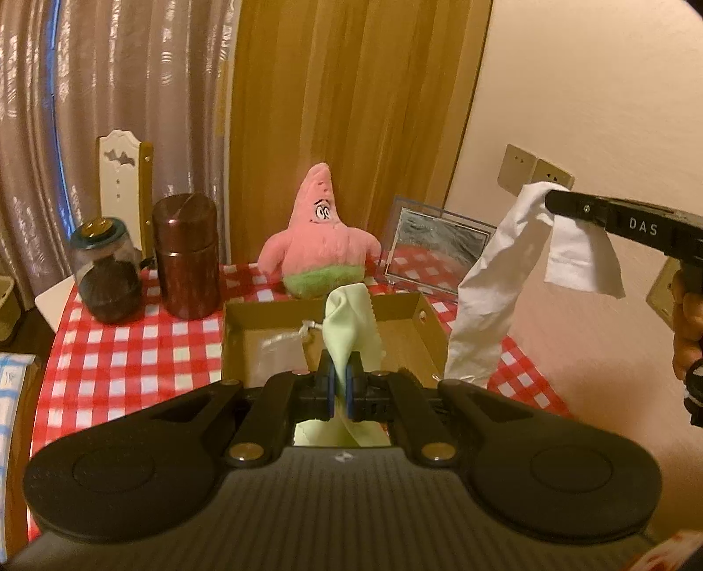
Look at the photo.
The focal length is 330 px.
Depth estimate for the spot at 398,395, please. It's about 0.09 meters away.
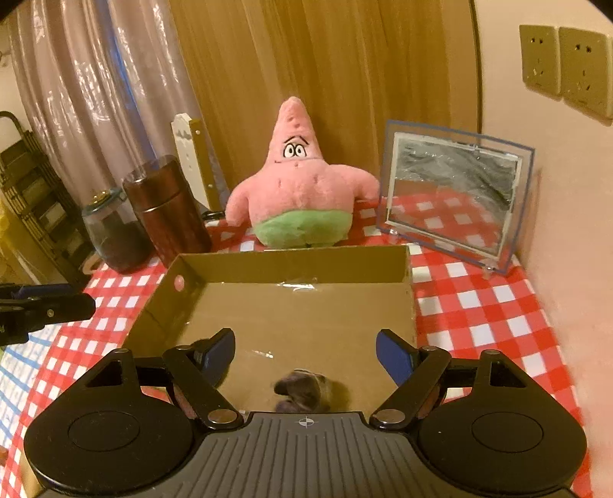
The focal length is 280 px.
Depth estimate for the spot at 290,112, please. It's about 0.38 meters away.
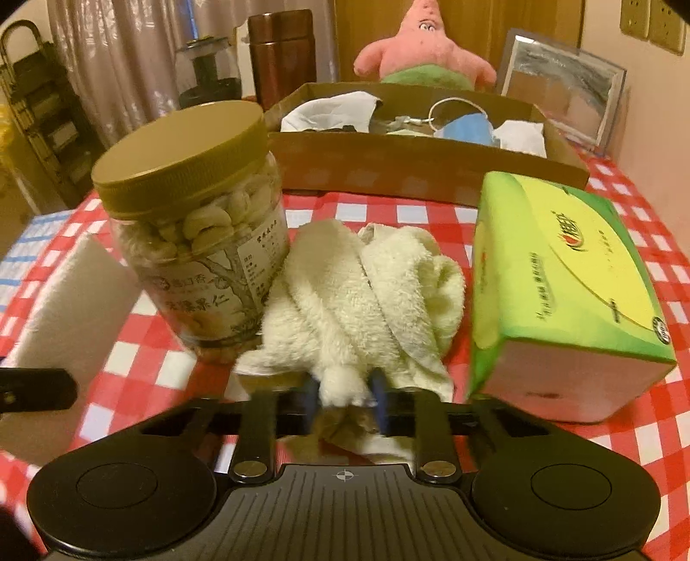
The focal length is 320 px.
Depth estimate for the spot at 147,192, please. It's about 0.10 meters away.
